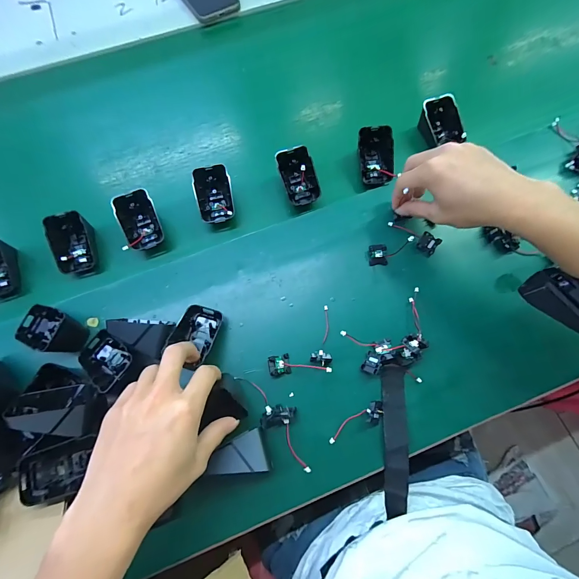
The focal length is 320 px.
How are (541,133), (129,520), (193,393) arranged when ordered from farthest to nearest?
(541,133) → (193,393) → (129,520)

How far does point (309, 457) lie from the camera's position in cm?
32.2

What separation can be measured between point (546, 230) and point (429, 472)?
0.332m

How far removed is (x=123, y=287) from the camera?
0.380 m

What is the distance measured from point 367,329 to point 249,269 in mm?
157

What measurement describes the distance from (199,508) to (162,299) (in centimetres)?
22.6

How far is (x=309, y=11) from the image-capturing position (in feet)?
1.902

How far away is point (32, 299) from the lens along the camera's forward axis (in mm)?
379

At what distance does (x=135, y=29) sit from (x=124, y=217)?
0.383m

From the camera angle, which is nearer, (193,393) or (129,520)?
(129,520)

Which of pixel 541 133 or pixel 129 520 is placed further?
pixel 541 133

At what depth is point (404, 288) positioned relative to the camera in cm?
36.9

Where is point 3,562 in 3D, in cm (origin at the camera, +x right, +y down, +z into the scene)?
(-27.1, 25.9, 29.9)

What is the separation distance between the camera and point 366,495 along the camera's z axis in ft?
1.341

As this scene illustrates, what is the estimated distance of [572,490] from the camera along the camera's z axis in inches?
36.08

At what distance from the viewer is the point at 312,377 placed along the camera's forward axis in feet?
1.141

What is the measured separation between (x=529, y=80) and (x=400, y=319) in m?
0.651

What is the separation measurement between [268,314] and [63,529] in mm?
240

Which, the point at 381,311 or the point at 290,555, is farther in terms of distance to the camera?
the point at 290,555

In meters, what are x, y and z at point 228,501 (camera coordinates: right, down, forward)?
(-0.062, 0.218, 0.323)

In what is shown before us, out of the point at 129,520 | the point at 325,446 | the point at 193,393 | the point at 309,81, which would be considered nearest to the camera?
the point at 129,520

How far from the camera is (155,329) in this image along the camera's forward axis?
0.321m

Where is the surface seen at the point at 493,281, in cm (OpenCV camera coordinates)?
(24.6, -1.0, 38.0)
